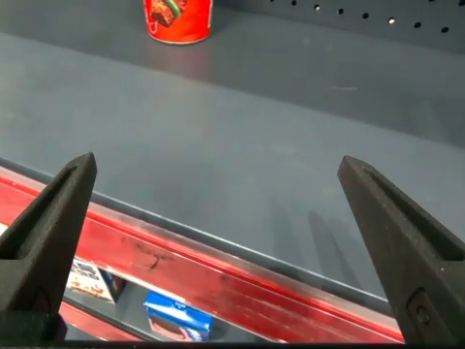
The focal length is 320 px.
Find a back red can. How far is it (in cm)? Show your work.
Position in the image: (177, 17)
Edge pixels: (146, 22), (209, 22)
Apparent size = 209 - 146 = 63 px
Actual size ≈ 6.8 cm
Depth = focal length × actual size / apparent size = 320 × 6.8 / 63 = 34.5 cm
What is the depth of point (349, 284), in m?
0.171
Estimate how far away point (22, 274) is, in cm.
7.1
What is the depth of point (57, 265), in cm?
8.8
